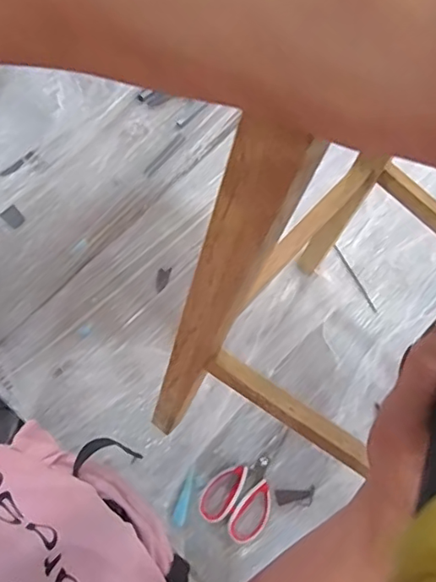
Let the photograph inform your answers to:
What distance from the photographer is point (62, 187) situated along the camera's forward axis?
95.2cm

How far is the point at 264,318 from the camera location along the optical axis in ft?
2.815

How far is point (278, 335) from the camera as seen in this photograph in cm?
86.3

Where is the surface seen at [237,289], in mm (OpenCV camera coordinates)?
(15, 0, 400)

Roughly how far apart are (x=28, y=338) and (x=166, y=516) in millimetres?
353

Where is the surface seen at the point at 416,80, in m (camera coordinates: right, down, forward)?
(0.056, -0.058, 0.157)

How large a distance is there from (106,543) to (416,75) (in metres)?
0.382

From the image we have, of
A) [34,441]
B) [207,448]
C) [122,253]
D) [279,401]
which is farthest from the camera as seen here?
[122,253]

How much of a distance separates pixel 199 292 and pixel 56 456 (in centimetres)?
26.2

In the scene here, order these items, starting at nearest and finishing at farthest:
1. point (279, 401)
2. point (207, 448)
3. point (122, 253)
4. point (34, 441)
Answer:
1. point (279, 401)
2. point (34, 441)
3. point (207, 448)
4. point (122, 253)

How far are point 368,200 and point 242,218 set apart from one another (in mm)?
638

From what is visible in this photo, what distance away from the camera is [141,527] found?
53.9 cm

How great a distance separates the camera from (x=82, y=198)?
0.948 m

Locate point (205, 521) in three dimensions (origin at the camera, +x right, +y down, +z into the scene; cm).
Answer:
(-1.7, 33.6, 77.7)

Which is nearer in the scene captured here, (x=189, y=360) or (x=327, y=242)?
(x=189, y=360)

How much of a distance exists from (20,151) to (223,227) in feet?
2.382

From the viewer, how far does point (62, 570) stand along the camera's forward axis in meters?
0.336

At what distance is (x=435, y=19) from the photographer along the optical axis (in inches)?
5.98

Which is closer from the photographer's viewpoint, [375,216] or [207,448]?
[207,448]

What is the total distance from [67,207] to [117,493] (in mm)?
546

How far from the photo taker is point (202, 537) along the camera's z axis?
0.769 meters

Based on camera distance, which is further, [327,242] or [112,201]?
[112,201]

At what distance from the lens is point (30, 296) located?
2.954 feet
